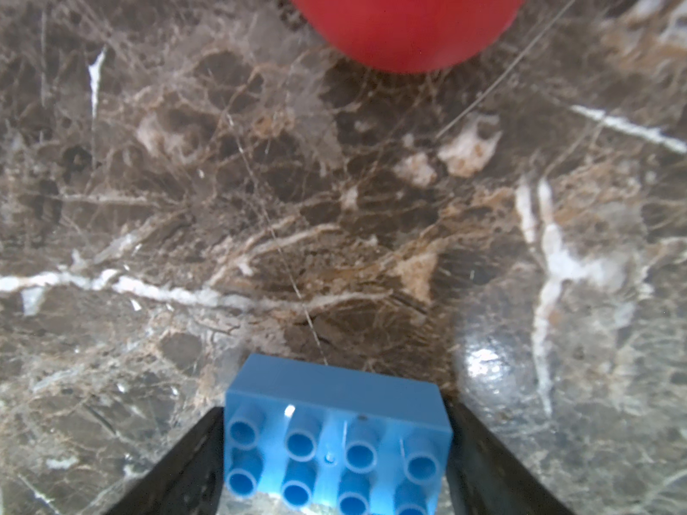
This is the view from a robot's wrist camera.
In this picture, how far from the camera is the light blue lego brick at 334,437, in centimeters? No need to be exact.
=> 8 centimeters
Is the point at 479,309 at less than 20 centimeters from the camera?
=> yep
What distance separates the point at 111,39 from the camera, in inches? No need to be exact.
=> 3 inches
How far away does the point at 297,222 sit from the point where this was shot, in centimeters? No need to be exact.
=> 9 centimeters
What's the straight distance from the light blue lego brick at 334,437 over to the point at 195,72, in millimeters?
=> 104 millimeters
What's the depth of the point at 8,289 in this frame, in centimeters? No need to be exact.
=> 10 centimeters
